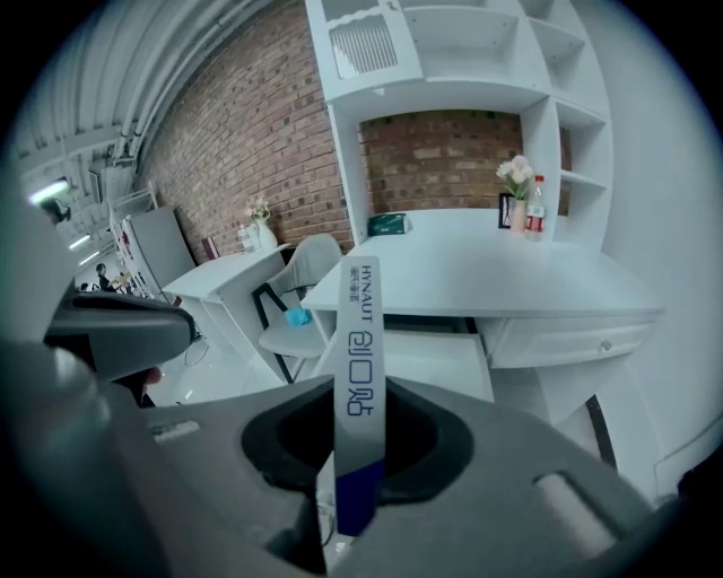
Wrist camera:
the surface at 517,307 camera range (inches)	8.6
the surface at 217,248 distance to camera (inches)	51.4
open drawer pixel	436,364
